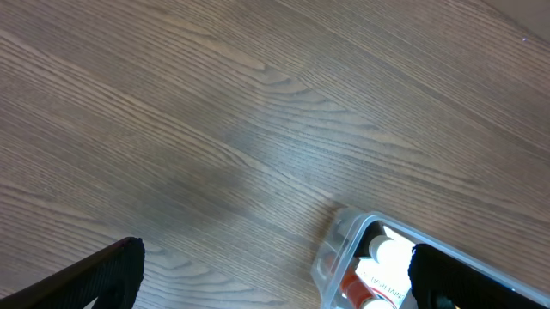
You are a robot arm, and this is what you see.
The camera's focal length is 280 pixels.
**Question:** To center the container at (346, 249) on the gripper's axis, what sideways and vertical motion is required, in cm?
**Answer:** right 7.7 cm, then down 15.2 cm

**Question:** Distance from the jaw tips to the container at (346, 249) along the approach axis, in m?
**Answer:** approximately 0.156 m

